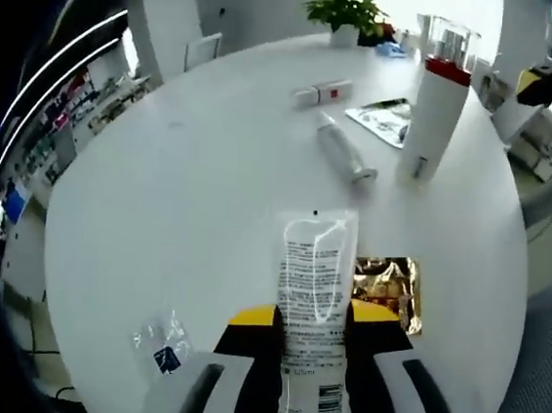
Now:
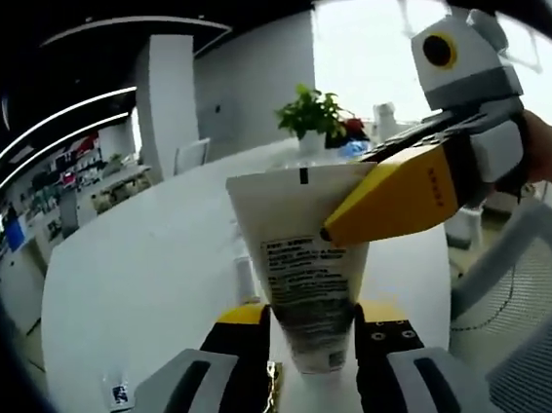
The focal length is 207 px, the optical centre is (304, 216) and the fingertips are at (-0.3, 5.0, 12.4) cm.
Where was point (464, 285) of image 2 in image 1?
[536, 200]
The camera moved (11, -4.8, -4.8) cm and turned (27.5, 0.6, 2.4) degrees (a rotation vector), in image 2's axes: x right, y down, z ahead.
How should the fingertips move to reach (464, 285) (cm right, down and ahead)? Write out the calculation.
Match in image 1: (536, 200)
Lens distortion: too large to triangulate
Depth ≈ 19.8 cm
Right of the camera ≈ 20.8 cm
Down from the camera ≈ 9.0 cm
Offset = (right, down, depth) - fingertips = (20.8, 9.0, 19.8) - (-0.3, 5.0, 12.4) = (21.1, 4.0, 7.4) cm
Between the fingers? no
